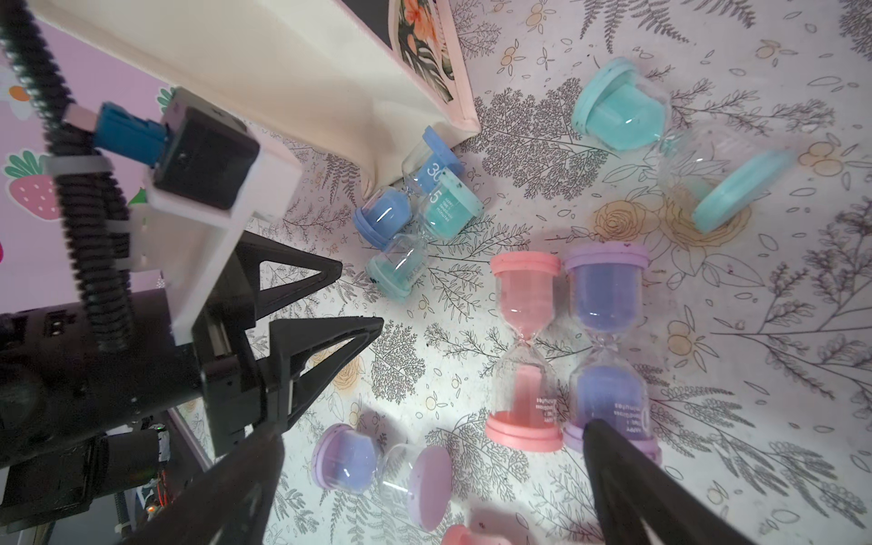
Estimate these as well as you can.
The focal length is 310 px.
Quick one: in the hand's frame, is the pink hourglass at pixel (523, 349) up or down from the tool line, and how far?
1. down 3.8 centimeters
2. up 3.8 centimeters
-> 1. down 3.8 centimeters
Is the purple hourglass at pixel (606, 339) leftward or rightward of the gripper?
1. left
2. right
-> 2. right
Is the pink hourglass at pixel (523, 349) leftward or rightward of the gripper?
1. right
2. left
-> 1. right
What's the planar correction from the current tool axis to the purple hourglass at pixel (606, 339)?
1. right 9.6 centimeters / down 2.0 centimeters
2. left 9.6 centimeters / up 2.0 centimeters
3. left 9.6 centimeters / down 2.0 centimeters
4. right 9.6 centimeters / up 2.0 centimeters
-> 1. right 9.6 centimeters / down 2.0 centimeters
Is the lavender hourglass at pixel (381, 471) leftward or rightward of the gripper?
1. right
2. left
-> 2. left
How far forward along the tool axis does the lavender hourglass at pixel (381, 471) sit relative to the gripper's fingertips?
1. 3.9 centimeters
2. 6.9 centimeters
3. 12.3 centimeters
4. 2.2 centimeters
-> 2. 6.9 centimeters
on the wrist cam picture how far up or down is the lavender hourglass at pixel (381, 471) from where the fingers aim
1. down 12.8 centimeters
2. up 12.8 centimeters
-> 1. down 12.8 centimeters
